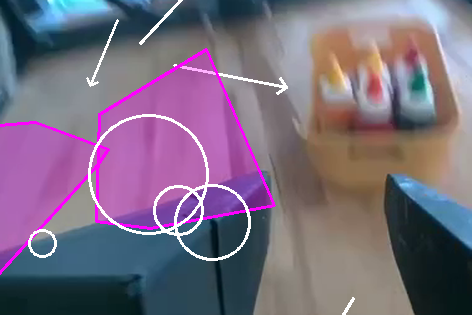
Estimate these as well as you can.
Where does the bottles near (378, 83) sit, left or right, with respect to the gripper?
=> right
